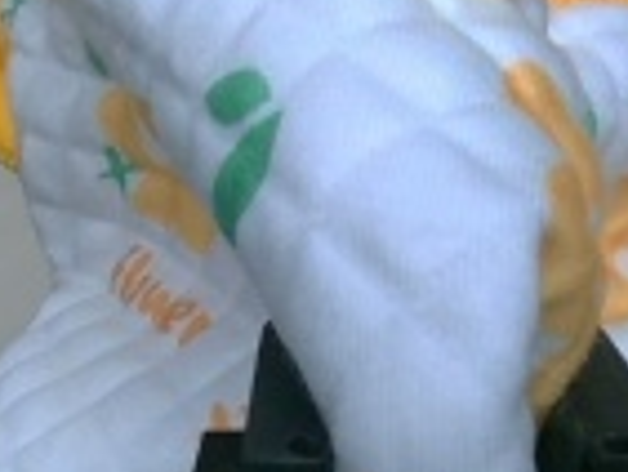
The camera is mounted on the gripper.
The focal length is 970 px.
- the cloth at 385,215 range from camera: 7.9 cm
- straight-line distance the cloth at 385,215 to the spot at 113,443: 5.5 cm
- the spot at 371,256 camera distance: 7.8 cm
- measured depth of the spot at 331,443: 7.9 cm
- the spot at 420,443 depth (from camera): 7.3 cm
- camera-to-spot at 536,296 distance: 7.9 cm
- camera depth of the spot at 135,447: 11.4 cm
